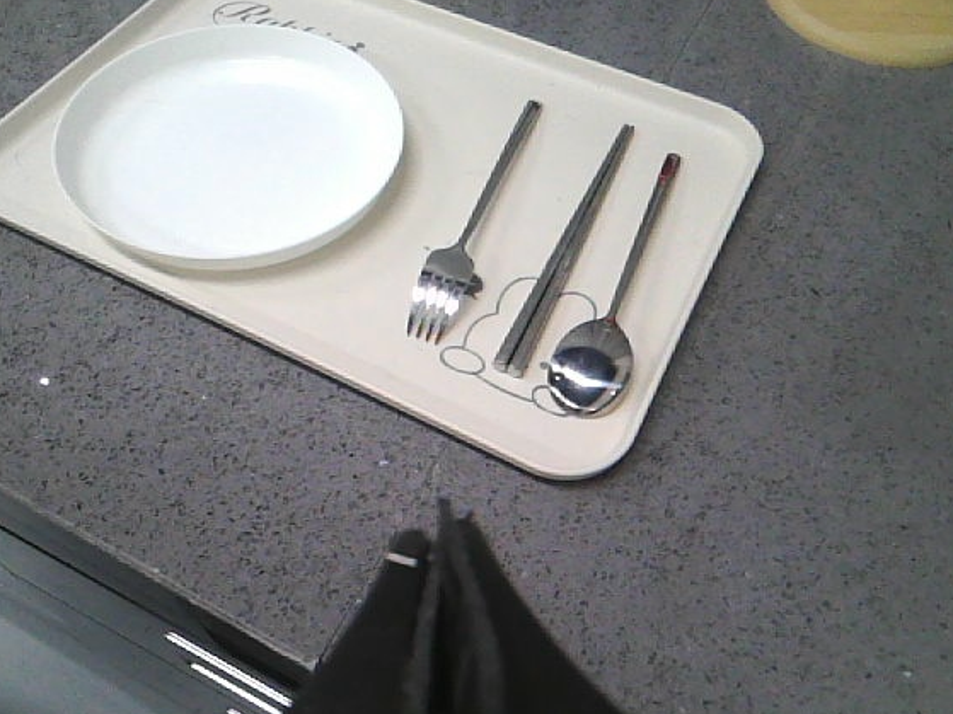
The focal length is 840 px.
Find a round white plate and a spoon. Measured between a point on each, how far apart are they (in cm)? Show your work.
Round white plate: pixel (220, 147), depth ≈ 46.7 cm
Spoon: pixel (592, 357), depth ≈ 38.4 cm
Difference across the image ≈ 22.3 cm
Depth difference = 46.7 − 38.4 = 8.3 cm
Total distance = √(difference across the image² + depth difference²) = √(22.3² + 8.3²) = 23.8 cm
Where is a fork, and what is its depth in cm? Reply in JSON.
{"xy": [449, 278], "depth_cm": 41.4}
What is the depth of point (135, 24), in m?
0.521
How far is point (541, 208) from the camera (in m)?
0.451
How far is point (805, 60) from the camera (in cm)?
52.8
